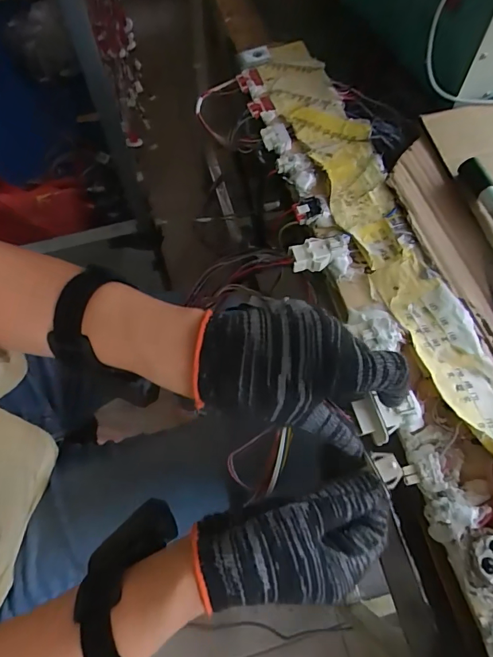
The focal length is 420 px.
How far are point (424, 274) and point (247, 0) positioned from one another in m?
0.557

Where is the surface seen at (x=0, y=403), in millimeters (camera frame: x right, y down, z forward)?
(-244, 75, 415)

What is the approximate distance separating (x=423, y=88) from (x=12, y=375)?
53.8 centimetres

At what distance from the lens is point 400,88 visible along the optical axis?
46.2 centimetres

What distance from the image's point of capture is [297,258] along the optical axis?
1.137ft

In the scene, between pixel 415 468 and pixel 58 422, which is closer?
pixel 415 468

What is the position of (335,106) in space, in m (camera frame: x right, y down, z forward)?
(0.095, -0.236, 0.445)

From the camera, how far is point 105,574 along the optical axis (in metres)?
0.286

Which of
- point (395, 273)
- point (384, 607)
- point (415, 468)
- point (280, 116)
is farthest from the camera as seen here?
point (384, 607)

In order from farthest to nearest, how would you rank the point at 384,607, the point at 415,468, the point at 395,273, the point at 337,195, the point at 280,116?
the point at 384,607, the point at 280,116, the point at 337,195, the point at 395,273, the point at 415,468

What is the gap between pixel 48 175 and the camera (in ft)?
4.447

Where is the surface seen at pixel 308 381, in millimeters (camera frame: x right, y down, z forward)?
(36, 31, 243)

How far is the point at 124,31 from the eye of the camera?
2.680ft

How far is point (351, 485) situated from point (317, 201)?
0.795 feet

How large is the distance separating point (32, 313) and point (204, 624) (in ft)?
2.872

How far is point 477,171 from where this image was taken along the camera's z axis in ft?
1.268

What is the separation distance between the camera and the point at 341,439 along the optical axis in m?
0.276

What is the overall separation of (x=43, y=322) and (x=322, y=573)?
240 mm

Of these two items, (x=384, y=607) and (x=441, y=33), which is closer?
(x=441, y=33)

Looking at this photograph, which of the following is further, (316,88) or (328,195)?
(316,88)

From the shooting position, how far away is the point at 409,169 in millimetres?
402

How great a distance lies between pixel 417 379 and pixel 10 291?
295 millimetres

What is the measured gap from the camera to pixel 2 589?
39.4 centimetres
